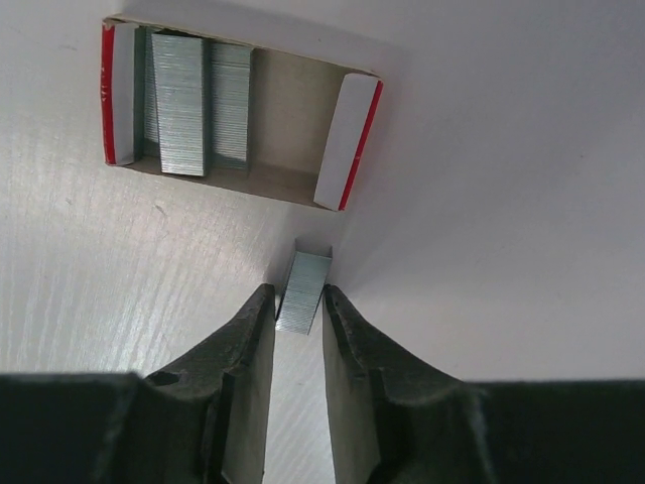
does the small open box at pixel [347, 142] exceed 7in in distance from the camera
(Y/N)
N
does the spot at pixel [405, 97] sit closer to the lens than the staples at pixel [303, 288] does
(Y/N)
Y
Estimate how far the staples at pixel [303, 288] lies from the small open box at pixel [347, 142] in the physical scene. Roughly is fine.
Roughly 6cm in a straight line.
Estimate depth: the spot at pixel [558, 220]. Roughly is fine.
Estimated at 14cm.
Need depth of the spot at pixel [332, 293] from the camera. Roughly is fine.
The depth is 13cm.
